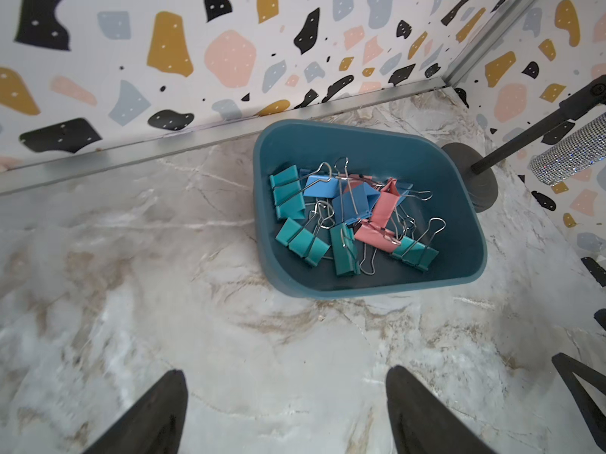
1. Need depth of the clips at (349, 212) from the camera. (in centimetres) Reply in plain English.
In camera coordinates, the clips at (349, 212) have a depth of 28.2 cm.
2. Which one is deeper in the image, the spot at (331, 78) or the spot at (333, 150)? Reply in plain English.
Of the spot at (333, 150) and the spot at (331, 78), the more remote from the camera is the spot at (331, 78).
3. Estimate depth: the spot at (42, 152). (in centimetres) Reply in plain English.
The camera depth at the spot at (42, 152) is 22.7 cm.
4. How far does the clips at (349, 212) sit from the spot at (92, 149) in centimetres? Reply in plain English.
A string stretched from the spot at (92, 149) to the clips at (349, 212) would measure 27.7 cm.
5. Depth of the spot at (92, 149) from the viewer in centimetres? Reply in plain English.
The range from the camera to the spot at (92, 149) is 25.3 cm.
6. Compute the depth of the spot at (78, 354) in camera coordinates. (in centimetres) Reply in plain English.
Along the camera's viewing axis, the spot at (78, 354) is 17.8 cm out.
7. Measure the straight-line distance from the spot at (78, 354) to the spot at (333, 150). (in centimetres) Reply in plain English.
Straight-line distance, the spot at (78, 354) to the spot at (333, 150): 28.5 cm.
